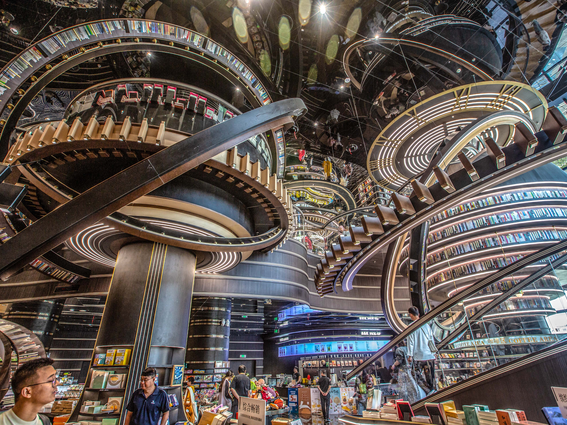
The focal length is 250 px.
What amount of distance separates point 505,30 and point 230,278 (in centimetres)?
1514

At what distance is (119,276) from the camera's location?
669 cm

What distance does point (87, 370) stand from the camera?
11.4 metres

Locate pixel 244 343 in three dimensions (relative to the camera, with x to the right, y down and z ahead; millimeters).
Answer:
(-2713, 9141, 17638)

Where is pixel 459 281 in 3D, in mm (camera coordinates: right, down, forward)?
(7731, 3049, 10786)

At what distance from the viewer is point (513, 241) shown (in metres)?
9.79

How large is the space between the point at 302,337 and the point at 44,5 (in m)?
21.7

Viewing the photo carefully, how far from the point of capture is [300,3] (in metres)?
9.85

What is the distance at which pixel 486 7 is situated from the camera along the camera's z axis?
32.3 ft

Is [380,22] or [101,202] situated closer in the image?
[101,202]

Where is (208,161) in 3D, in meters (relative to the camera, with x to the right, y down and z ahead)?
(-1.55, -1.05, 5.27)

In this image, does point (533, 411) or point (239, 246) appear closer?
point (533, 411)

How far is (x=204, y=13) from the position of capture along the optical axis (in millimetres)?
8890

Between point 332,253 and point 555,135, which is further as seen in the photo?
point 332,253

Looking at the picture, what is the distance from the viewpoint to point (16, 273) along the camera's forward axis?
350cm

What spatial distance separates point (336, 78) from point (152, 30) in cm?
959

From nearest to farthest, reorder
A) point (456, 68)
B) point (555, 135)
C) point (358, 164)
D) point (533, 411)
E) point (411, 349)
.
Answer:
1. point (533, 411)
2. point (555, 135)
3. point (411, 349)
4. point (456, 68)
5. point (358, 164)

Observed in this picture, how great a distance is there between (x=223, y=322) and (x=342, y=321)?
9.48 m

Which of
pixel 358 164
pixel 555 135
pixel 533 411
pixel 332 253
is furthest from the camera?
pixel 358 164

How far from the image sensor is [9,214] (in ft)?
21.0

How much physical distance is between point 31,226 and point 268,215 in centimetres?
490

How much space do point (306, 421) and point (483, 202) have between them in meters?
10.4

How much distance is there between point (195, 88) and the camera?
21.7ft
